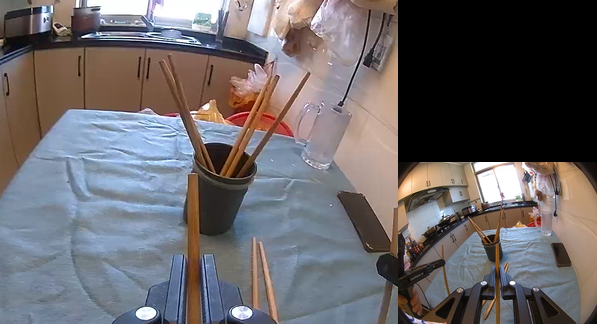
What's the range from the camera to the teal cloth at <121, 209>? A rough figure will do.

Approximately 348 mm.

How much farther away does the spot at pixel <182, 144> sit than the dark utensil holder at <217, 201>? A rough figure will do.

Approximately 227 mm.

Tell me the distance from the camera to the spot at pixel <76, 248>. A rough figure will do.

Approximately 276 mm.

